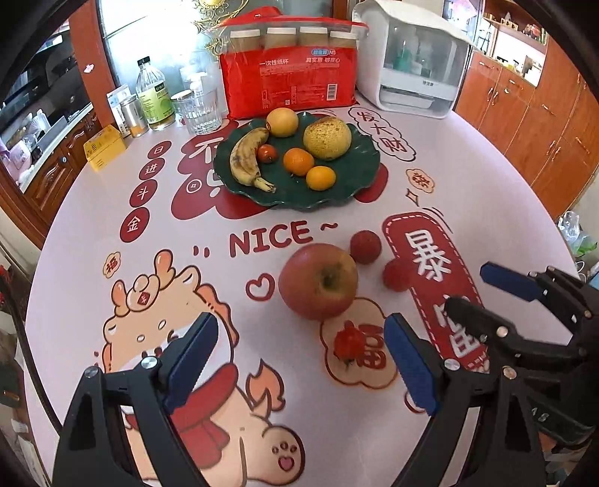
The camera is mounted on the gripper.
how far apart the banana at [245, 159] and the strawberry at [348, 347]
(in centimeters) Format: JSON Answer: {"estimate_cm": 23.7}
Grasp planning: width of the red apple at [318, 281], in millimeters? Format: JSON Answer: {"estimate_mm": 59}
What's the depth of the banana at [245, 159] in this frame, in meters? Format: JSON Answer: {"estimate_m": 0.264}
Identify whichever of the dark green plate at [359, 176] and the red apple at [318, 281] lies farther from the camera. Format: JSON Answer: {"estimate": "dark green plate"}
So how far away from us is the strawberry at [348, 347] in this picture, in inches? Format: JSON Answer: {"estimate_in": 6.6}
